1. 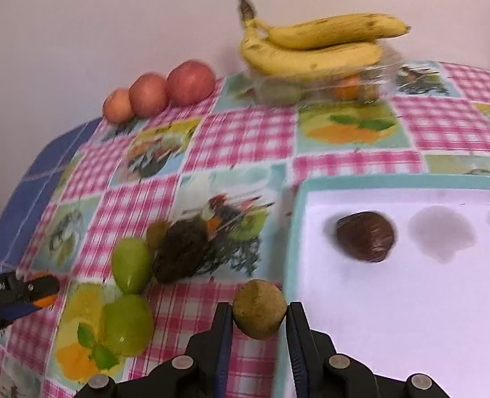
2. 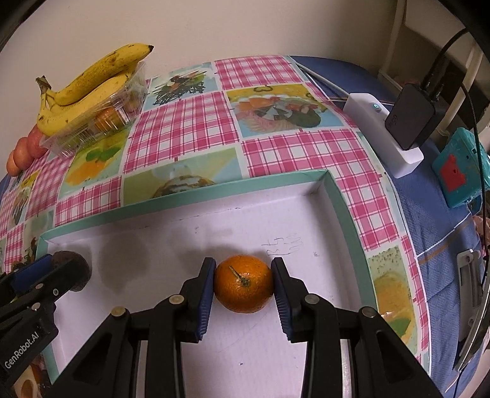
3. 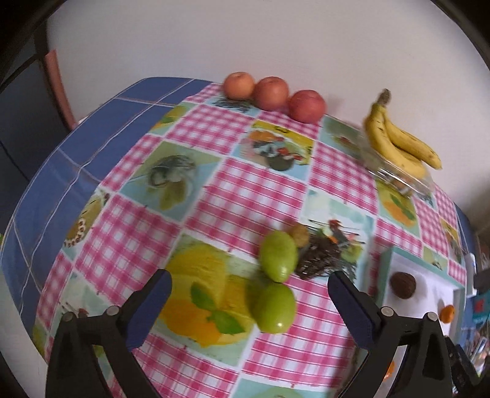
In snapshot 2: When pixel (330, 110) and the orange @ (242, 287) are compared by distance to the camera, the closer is the orange @ (242, 287).
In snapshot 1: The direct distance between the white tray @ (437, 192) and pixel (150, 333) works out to 24 centimeters.
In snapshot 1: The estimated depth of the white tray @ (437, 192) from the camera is 17 centimeters.
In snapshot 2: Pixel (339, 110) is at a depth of 20 centimeters.
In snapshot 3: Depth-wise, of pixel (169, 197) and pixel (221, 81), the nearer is pixel (169, 197).
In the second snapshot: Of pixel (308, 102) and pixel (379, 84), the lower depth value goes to pixel (308, 102).
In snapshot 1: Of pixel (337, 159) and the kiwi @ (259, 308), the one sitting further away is pixel (337, 159).
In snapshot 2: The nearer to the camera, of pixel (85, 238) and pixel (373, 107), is pixel (85, 238).
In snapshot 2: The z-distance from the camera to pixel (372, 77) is 28 centimeters.
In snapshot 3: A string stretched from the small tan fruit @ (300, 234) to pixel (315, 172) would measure 11 centimeters.
